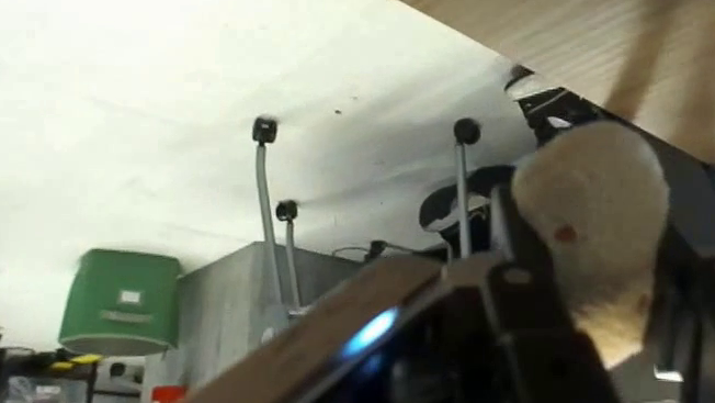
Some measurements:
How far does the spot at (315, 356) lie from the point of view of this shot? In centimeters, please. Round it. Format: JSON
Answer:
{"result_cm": 11}
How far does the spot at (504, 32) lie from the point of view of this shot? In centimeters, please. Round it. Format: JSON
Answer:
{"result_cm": 24}
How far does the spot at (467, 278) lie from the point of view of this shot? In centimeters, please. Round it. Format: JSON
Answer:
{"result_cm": 14}
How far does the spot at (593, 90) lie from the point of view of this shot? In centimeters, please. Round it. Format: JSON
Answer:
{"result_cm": 27}
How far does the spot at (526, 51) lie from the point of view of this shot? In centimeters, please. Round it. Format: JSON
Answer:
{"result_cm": 25}
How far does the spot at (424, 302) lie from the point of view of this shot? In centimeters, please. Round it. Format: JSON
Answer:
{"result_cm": 13}
